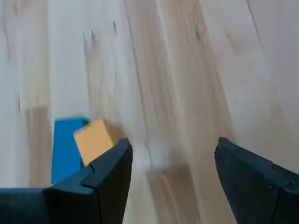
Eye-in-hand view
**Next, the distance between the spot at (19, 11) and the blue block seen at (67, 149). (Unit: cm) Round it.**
20 centimeters.

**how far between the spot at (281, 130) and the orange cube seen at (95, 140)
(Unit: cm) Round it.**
15 centimeters.

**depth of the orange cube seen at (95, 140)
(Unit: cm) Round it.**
16 centimeters.

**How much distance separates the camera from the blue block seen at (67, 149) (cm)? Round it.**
18 centimeters.

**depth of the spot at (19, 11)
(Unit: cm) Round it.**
26 centimeters.

